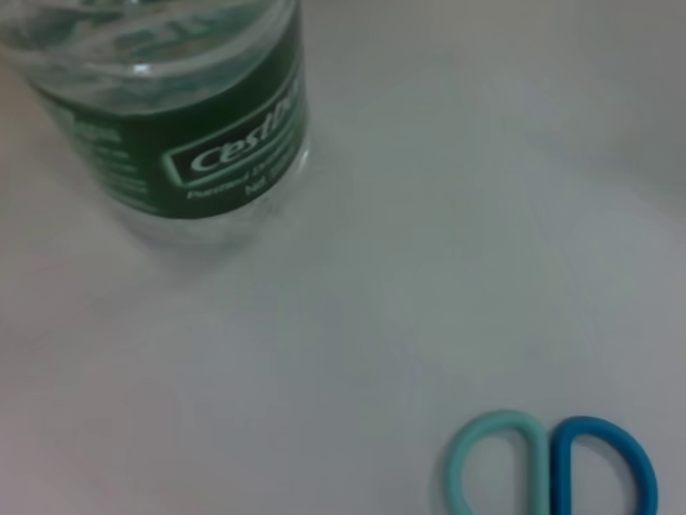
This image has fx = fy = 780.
Estimate depth: pixel <441, 302>. Report lengths in cm.
21.5
Estimate depth: pixel <116, 23>. Report lengths in cm.
12.8
Estimate depth: pixel <369, 168>. Report lengths in cm.
22.8
Estimate depth: pixel <538, 275>. Report lengths in cm.
21.8
Estimate depth: pixel <450, 92>. Report lengths in cm.
23.6
Estimate depth: pixel <54, 9>. Report lengths in cm.
12.5
Camera-to-pixel <493, 66> range (cm)?
23.9
